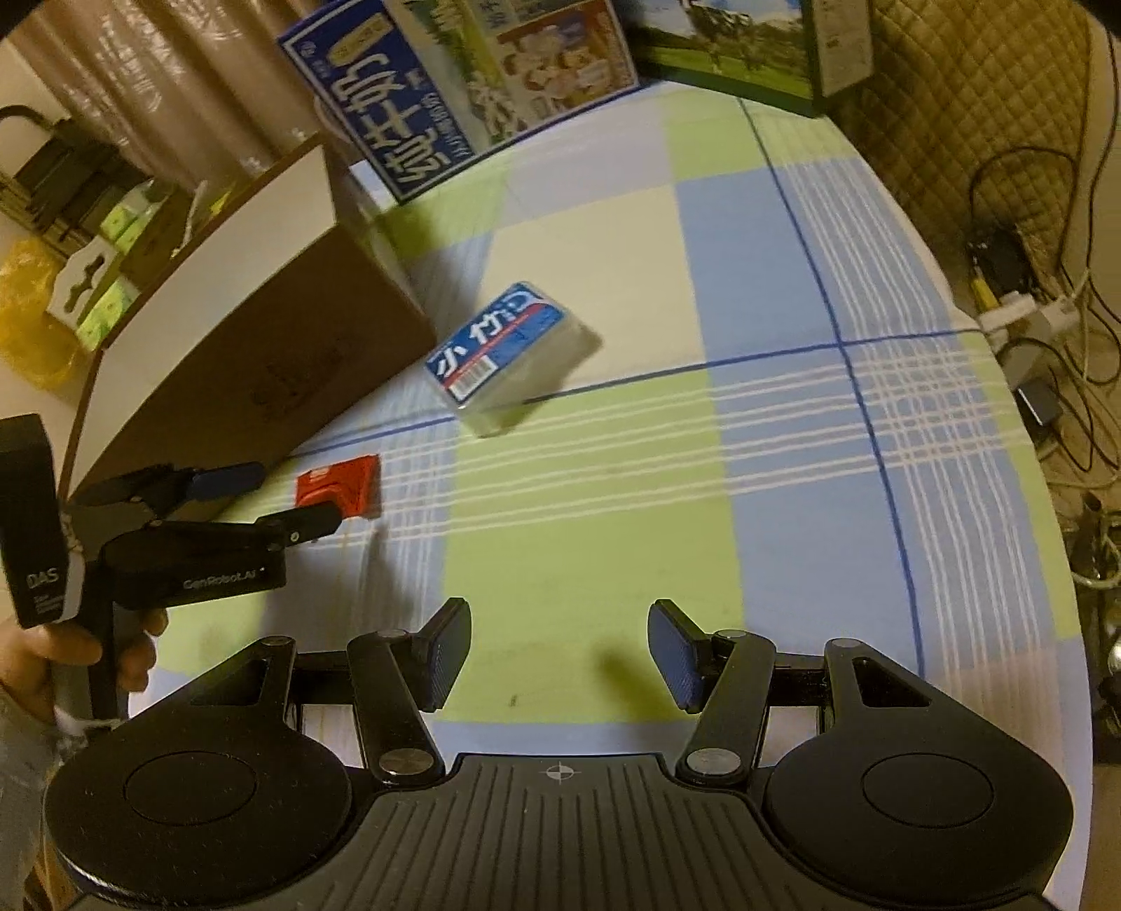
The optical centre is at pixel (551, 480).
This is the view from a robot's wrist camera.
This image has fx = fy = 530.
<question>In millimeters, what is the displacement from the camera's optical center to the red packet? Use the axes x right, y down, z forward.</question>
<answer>(-129, -1, 307)</answer>
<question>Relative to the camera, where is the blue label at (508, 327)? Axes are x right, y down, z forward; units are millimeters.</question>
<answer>(-29, -88, 285)</answer>
